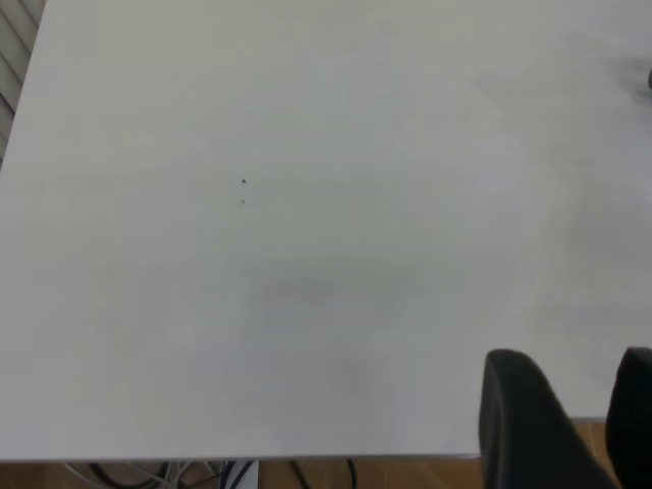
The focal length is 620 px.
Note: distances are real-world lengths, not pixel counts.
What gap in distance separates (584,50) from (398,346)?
35.2 cm

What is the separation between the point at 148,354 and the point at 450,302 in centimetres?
24.0

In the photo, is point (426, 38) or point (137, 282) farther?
point (426, 38)

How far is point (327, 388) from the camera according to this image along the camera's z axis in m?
0.470

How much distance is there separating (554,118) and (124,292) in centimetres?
40.6

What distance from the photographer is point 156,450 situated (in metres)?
0.454

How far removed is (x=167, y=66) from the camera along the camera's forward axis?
60.8 centimetres

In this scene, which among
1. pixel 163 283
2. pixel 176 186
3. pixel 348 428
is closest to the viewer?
pixel 348 428

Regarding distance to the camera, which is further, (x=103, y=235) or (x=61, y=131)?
(x=61, y=131)

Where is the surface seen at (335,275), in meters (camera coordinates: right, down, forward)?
(0.002, 0.019, 0.510)

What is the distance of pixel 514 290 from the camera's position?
0.501m

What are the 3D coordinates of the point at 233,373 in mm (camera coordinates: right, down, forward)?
(-76, 93, 477)

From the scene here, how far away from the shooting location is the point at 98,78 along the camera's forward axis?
60.3 cm

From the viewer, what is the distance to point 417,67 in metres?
0.602

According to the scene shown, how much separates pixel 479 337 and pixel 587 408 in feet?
0.295

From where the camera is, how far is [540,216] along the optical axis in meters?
0.530

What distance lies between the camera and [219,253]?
1.708 feet

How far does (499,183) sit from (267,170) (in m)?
0.204

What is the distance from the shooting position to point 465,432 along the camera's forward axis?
0.454m

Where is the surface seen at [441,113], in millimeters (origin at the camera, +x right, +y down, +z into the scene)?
(100, -128, 578)

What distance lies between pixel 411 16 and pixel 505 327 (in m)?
0.333

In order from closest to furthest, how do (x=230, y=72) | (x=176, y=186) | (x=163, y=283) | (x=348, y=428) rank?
(x=348, y=428) → (x=163, y=283) → (x=176, y=186) → (x=230, y=72)

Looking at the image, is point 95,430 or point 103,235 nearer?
point 95,430
